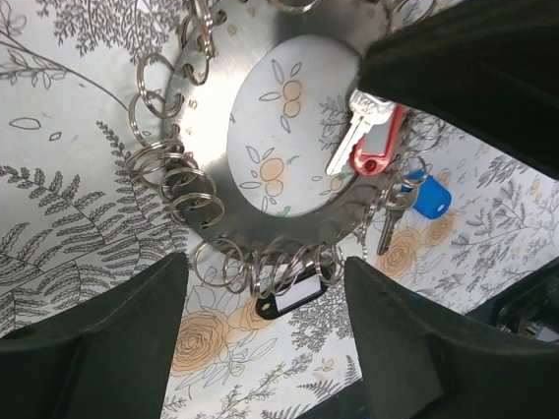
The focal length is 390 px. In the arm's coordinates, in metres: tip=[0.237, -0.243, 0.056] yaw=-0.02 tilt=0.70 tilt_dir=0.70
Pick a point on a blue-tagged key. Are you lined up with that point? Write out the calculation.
Blue-tagged key: pixel (434, 201)
Going straight down, the gripper lands at: (219, 225)
Gap right in the picture ≈ 0.144 m
Gap up in the picture ≈ -0.015 m (measured parallel to the ground, though from here the point appears above the landing spot)
Picture right, in the arm's axes = (cos(yaw), sin(yaw)) = (cos(-0.02), sin(-0.02)) = (1.000, -0.020)
Picture up, in the arm's axes = (-sin(yaw), cos(yaw)) = (0.020, 1.000)
Move = gap right × picture right + gap up × picture up = 0.144 × (1.000, -0.020) + (-0.015) × (0.020, 1.000) = (0.144, -0.018) m
New position = tip + move = (0.237, -0.243) + (0.144, -0.018) = (0.381, -0.261) m
Distance to move = √(0.144² + (-0.018)²) = 0.145 m
Lined up (within 0.02 m)? 0.145 ≥ 0.02, so no
